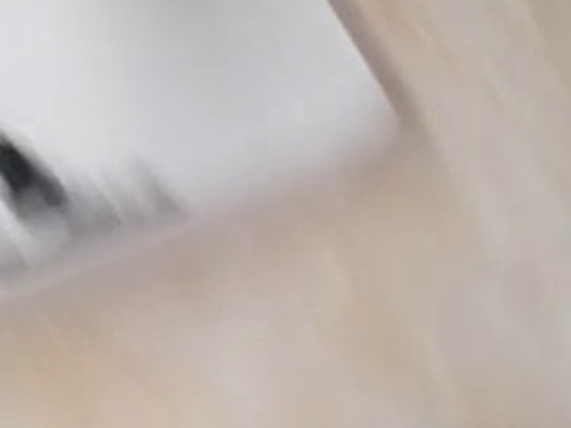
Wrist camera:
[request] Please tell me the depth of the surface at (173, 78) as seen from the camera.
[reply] 30.0 centimeters
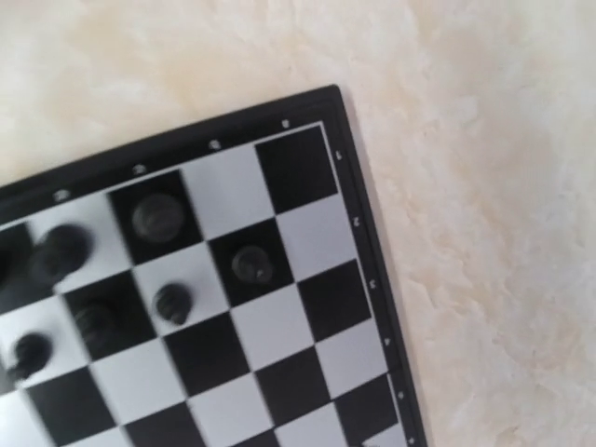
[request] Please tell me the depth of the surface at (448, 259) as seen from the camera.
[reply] 25.7 centimeters
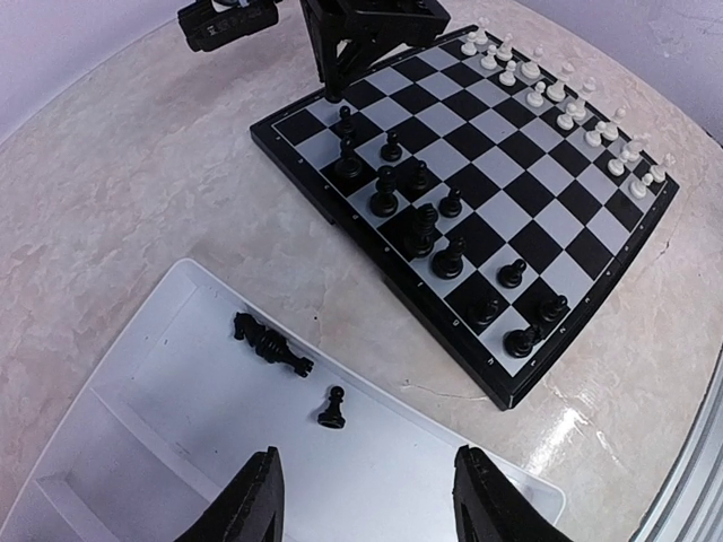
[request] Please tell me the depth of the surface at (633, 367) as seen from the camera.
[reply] 23.8 centimeters
